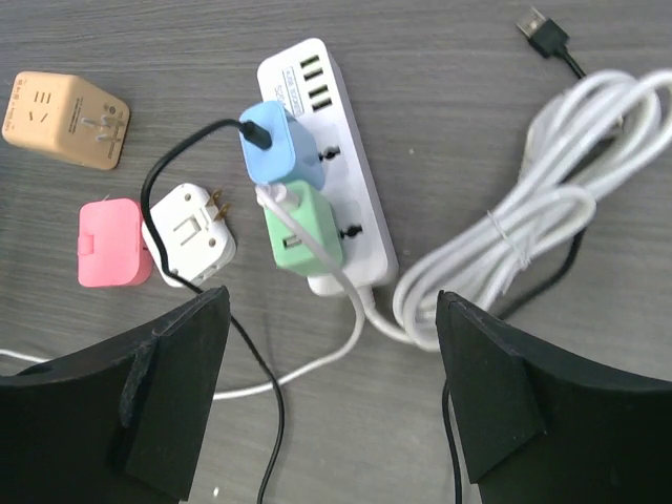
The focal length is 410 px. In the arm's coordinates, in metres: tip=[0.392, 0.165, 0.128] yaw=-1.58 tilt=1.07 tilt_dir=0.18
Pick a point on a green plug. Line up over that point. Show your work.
Green plug: pixel (288, 250)
Spot straight below the gripper: (388, 310)
Gap right in the picture ≈ -0.033 m
Gap up in the picture ≈ 0.025 m
Picture right, in the arm's axes = (cos(yaw), sin(yaw)) = (cos(-1.58), sin(-1.58)) = (-0.009, -1.000)
Picture up, in the arm's axes = (-sin(yaw), cos(yaw)) = (1.000, -0.009)
Move = gap right * picture right + gap up * picture up = -0.033 * (-0.009, -1.000) + 0.025 * (1.000, -0.009) = (0.025, 0.033) m
Goal = tip + move = (0.392, 0.165) + (0.025, 0.033) = (0.417, 0.198) m
Length of the move = sqrt(0.025^2 + 0.033^2) = 0.041 m
Lined up already (within 0.02 m)? 0.041 >= 0.02, so no
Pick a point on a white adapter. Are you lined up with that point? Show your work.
White adapter: pixel (190, 234)
Spot straight below the gripper: (388, 310)
Gap right in the picture ≈ -0.136 m
Gap up in the picture ≈ 0.051 m
Picture right, in the arm's axes = (cos(yaw), sin(yaw)) = (cos(-1.58), sin(-1.58)) = (-0.009, -1.000)
Picture up, in the arm's axes = (-sin(yaw), cos(yaw)) = (1.000, -0.009)
Move = gap right * picture right + gap up * picture up = -0.136 * (-0.009, -1.000) + 0.051 * (1.000, -0.009) = (0.052, 0.136) m
Goal = tip + move = (0.392, 0.165) + (0.052, 0.136) = (0.444, 0.301) m
Length of the move = sqrt(0.052^2 + 0.136^2) = 0.146 m
Lined up (within 0.02 m)? 0.146 >= 0.02, so no
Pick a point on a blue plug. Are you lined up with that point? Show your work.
Blue plug: pixel (278, 142)
Spot straight below the gripper: (388, 310)
Gap right in the picture ≈ -0.041 m
Gap up in the picture ≈ 0.081 m
Picture right, in the arm's axes = (cos(yaw), sin(yaw)) = (cos(-1.58), sin(-1.58)) = (-0.009, -1.000)
Picture up, in the arm's axes = (-sin(yaw), cos(yaw)) = (1.000, -0.009)
Move = gap right * picture right + gap up * picture up = -0.041 * (-0.009, -1.000) + 0.081 * (1.000, -0.009) = (0.081, 0.040) m
Goal = tip + move = (0.392, 0.165) + (0.081, 0.040) = (0.473, 0.205) m
Length of the move = sqrt(0.081^2 + 0.040^2) = 0.090 m
Lined up (within 0.02 m)? 0.090 >= 0.02, so no
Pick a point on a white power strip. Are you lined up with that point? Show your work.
White power strip: pixel (357, 189)
Spot straight below the gripper: (388, 310)
Gap right in the picture ≈ -0.012 m
Gap up in the picture ≈ 0.067 m
Picture right, in the arm's axes = (cos(yaw), sin(yaw)) = (cos(-1.58), sin(-1.58)) = (-0.009, -1.000)
Picture up, in the arm's axes = (-sin(yaw), cos(yaw)) = (1.000, -0.009)
Move = gap right * picture right + gap up * picture up = -0.012 * (-0.009, -1.000) + 0.067 * (1.000, -0.009) = (0.067, 0.011) m
Goal = tip + move = (0.392, 0.165) + (0.067, 0.011) = (0.459, 0.176) m
Length of the move = sqrt(0.067^2 + 0.011^2) = 0.068 m
Lined up (within 0.02 m)? 0.068 >= 0.02, so no
